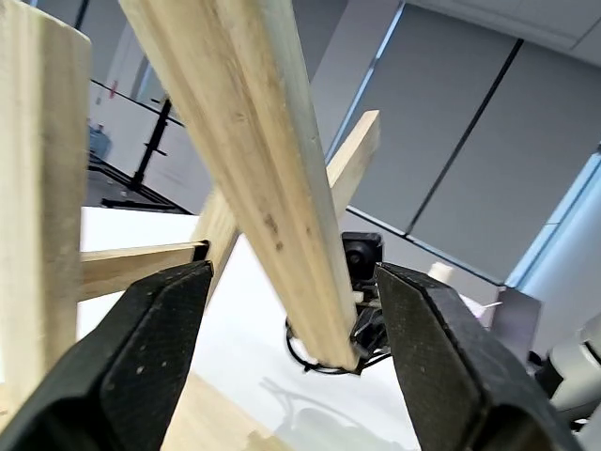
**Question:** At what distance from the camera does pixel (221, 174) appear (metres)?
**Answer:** 0.111 metres

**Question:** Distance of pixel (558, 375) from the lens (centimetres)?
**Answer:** 31.3 centimetres

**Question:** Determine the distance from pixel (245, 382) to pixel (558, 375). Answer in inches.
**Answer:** 13.7 inches

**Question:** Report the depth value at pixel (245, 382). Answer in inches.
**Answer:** 12.8 inches

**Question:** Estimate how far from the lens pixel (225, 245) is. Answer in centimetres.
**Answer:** 20.5 centimetres

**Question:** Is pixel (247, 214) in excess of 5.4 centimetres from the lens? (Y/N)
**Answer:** Y

